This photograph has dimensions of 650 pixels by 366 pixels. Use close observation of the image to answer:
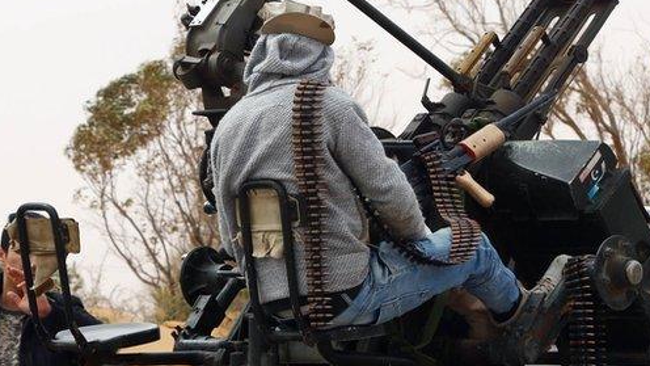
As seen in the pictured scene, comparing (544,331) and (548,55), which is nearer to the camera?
(544,331)

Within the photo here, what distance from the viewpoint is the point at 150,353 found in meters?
5.20

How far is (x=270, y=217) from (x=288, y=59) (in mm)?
509

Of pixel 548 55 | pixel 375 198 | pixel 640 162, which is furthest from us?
pixel 640 162

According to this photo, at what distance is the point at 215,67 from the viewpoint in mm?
5410

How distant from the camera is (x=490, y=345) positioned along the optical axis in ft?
16.5

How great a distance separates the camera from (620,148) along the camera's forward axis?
84.3ft

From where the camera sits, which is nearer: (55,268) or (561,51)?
(55,268)

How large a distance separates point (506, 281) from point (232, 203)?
0.87 metres

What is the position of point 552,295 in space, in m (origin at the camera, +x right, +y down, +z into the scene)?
(0.69, 0.34, 5.04)

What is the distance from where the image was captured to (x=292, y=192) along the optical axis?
4636mm

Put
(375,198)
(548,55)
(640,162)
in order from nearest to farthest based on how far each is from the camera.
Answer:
1. (375,198)
2. (548,55)
3. (640,162)

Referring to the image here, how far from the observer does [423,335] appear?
5.08 meters

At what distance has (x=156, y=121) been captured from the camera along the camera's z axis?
25104 millimetres

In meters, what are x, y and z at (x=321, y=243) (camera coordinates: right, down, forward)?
(-0.01, 0.17, 4.65)

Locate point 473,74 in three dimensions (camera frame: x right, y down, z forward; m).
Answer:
(0.58, -0.42, 6.43)

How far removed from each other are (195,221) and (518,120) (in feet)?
61.7

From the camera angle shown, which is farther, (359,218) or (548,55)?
(548,55)

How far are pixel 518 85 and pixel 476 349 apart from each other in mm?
1750

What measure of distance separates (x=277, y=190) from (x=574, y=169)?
1077 mm

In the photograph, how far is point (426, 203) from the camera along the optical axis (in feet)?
17.3

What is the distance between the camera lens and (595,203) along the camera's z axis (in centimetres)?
516

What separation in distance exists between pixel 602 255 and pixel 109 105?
2082 centimetres
